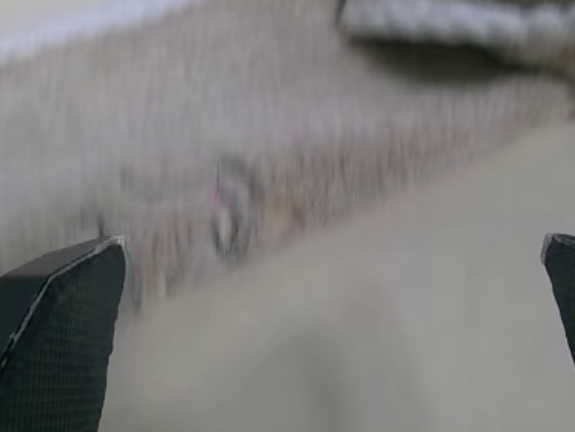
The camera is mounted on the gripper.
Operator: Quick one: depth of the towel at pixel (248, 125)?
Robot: I'd say 6.1in.
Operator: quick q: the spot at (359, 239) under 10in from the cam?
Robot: Yes.
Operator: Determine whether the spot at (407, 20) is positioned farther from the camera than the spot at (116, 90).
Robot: Yes.
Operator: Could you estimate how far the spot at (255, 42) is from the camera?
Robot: Roughly 7.2in.
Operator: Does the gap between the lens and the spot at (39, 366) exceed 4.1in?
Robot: No.
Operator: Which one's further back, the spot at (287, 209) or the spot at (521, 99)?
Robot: The spot at (521, 99) is farther.
